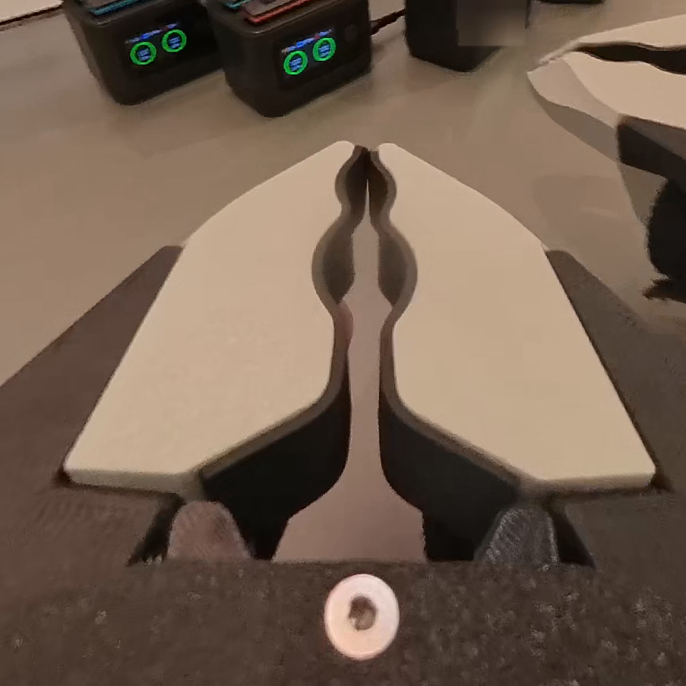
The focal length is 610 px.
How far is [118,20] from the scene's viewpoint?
10.95 inches

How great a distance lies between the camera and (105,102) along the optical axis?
32.1 centimetres

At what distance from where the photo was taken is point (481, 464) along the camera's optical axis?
70 millimetres

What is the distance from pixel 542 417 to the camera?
7.3cm

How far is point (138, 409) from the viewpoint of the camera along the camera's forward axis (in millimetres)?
75

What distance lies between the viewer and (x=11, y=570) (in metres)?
0.063

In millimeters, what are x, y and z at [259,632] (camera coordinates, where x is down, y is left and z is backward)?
(21, 6, -55)

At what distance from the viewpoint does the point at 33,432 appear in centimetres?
7.3

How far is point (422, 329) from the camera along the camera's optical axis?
83 mm

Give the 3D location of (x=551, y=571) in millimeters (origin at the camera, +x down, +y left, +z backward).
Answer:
(18, -18, -58)

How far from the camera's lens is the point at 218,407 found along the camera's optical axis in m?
0.075
